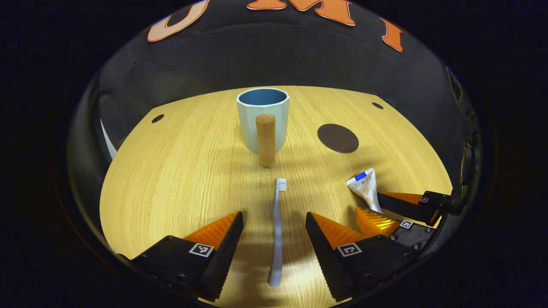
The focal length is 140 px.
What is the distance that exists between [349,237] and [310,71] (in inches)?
20.79

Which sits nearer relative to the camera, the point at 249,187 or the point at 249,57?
the point at 249,187

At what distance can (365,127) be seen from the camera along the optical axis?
0.911ft

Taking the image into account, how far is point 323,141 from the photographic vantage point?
0.781 feet

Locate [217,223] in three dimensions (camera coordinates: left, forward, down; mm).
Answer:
(53, 108, 71)

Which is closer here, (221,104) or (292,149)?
(292,149)

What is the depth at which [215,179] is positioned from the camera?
0.628 ft

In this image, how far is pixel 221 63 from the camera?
32.9 cm

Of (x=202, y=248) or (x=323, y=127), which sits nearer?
(x=202, y=248)

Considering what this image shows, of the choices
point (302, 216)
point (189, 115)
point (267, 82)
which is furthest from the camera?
point (267, 82)

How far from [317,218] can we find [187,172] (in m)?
0.21

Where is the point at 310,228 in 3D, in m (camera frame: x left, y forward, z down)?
(-0.037, 0.117, 0.082)

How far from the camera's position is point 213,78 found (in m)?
0.38

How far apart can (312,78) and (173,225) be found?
1.965 feet

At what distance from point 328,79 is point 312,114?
10.93 inches

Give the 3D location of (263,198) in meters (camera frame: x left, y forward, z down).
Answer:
(0.013, 0.171, 0.062)

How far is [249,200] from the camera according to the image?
17.0 cm

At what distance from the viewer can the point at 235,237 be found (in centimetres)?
10.1

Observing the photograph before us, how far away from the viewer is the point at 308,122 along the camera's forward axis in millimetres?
281

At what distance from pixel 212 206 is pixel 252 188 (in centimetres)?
6.4

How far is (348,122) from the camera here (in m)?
0.28

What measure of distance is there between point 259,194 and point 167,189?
0.16m

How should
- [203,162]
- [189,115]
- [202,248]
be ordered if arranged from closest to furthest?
[202,248] → [203,162] → [189,115]
